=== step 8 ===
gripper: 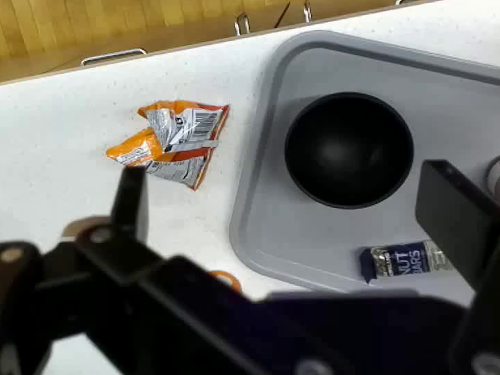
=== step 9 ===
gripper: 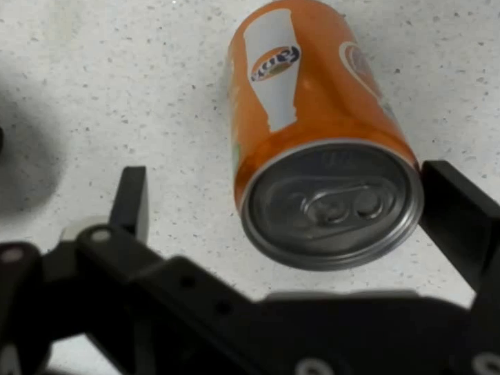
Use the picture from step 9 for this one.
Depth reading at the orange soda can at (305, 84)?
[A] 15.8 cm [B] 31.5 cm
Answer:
[A]
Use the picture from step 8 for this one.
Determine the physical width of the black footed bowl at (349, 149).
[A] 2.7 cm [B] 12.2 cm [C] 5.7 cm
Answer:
[B]
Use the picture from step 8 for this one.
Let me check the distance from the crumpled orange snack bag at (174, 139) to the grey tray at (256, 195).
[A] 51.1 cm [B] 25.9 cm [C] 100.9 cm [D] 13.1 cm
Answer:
[D]
